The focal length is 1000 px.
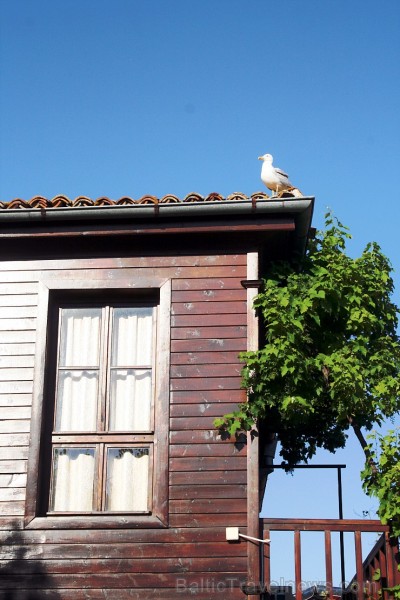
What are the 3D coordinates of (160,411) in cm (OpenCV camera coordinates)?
(-40, 112, 1009)

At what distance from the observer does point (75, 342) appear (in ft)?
34.8

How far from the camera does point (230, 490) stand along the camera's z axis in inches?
383

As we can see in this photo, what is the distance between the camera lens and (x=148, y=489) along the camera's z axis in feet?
32.8

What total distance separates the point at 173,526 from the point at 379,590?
2.05 metres

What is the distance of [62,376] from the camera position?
414 inches

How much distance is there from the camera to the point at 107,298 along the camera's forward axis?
10758 mm

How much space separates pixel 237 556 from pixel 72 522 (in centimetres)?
164

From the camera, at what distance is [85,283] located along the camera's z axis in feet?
35.1

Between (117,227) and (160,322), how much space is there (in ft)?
3.65

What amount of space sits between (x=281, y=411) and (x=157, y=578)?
6.67 ft

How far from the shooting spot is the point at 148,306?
35.2 feet

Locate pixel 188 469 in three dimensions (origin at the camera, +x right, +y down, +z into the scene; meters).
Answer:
(-0.11, 1.67, 9.87)

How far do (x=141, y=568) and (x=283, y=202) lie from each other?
154 inches

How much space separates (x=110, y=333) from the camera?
10570 mm

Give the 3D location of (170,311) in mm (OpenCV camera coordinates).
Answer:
(-307, 120, 10453)

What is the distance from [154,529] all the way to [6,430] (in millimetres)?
1833

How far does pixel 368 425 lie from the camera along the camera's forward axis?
1076cm
